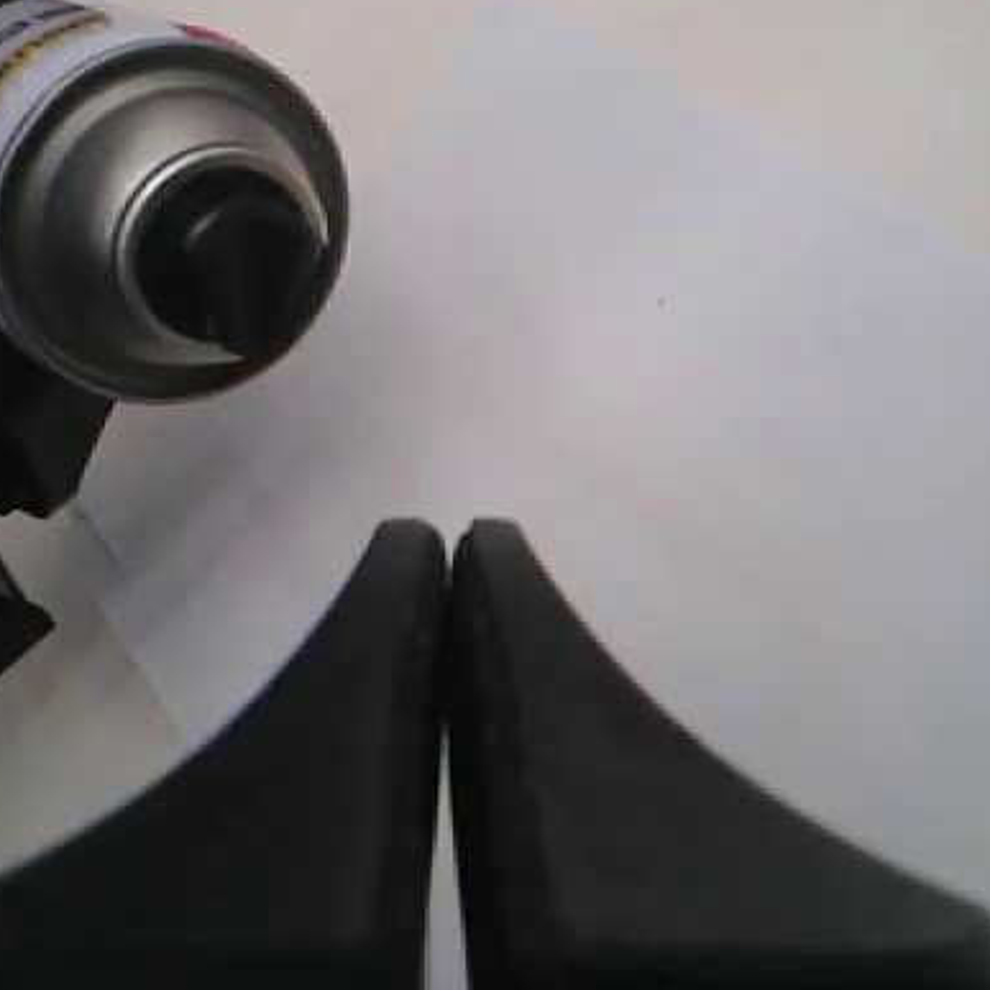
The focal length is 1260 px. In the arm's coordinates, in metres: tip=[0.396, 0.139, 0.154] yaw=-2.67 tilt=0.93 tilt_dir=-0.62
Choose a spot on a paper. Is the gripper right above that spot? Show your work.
Paper: at (901, 523)
Where the gripper would land: (891, 817)
Offset right in the picture ≈ 0.010 m
Offset up in the picture ≈ 0.062 m
Picture right, in the arm's axes = (cos(yaw), sin(yaw)) = (cos(-2.67), sin(-2.67)) = (-0.891, -0.454)
Picture up, in the arm's axes = (-sin(yaw), cos(yaw)) = (0.454, -0.891)
Move = offset right · picture right + offset up · picture up = 0.010 · (-0.891, -0.454) + 0.062 · (0.454, -0.891) = (0.019, -0.060) m
Goal = tip + move = (0.396, 0.139) + (0.019, -0.060) = (0.415, 0.079) m
Length of the move = √(0.019² + (-0.060)²) = 0.063 m
Lined up (within 0.02 m)? 0.063 ≥ 0.02, so no
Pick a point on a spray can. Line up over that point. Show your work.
Spray can: at (134, 185)
Where the gripper would land: (891, 817)
Offset right in the picture ≈ -0.067 m
Offset up in the picture ≈ 0.084 m
Picture right, in the arm's axes = (cos(yaw), sin(yaw)) = (cos(-2.67), sin(-2.67)) = (-0.891, -0.454)
Picture up, in the arm's axes = (-sin(yaw), cos(yaw)) = (0.454, -0.891)
Move = offset right · picture right + offset up · picture up = -0.067 · (-0.891, -0.454) + 0.084 · (0.454, -0.891) = (0.098, -0.044) m
Goal = tip + move = (0.396, 0.139) + (0.098, -0.044) = (0.494, 0.095) m
Length of the move = √(0.098² + (-0.044)²) = 0.107 m
Lined up to begin with (within 0.02 m)? 0.107 ≥ 0.02, so no
